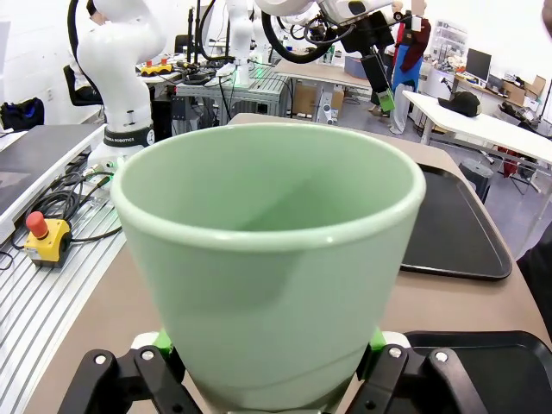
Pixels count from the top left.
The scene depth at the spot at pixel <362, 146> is 103mm.
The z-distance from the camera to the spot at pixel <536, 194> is 2818mm.
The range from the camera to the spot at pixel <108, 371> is 78mm.
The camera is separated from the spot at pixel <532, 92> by 3009mm.
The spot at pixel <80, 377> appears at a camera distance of 72mm.
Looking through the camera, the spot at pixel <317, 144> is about 115mm away.
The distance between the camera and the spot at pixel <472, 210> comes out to 531mm.
